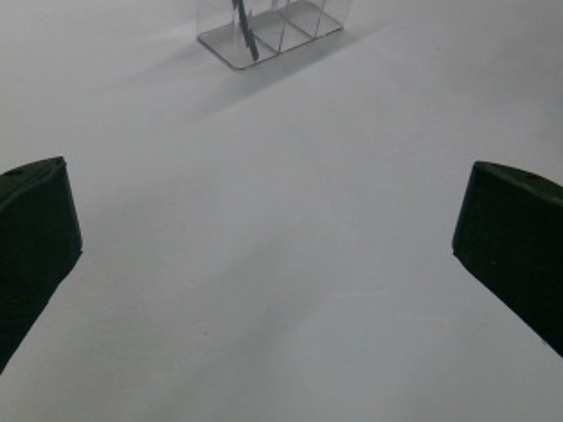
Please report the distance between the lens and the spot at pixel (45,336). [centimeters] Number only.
16.5
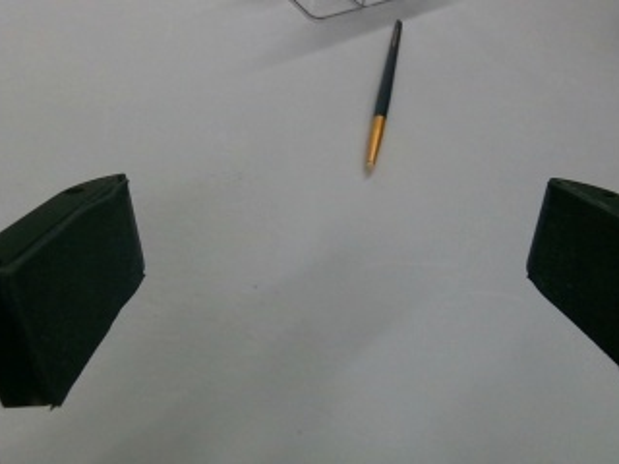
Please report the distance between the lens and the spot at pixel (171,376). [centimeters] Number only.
15.3
